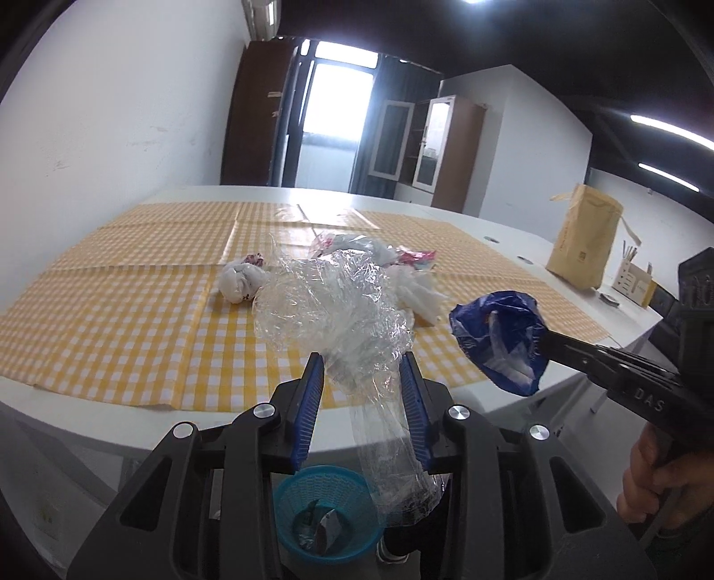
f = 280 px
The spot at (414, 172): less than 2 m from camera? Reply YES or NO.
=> NO
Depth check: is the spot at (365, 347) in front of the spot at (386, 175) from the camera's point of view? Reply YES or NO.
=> YES
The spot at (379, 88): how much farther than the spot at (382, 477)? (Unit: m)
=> Close to 2.7 m.
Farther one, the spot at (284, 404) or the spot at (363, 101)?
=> The spot at (363, 101) is deeper.
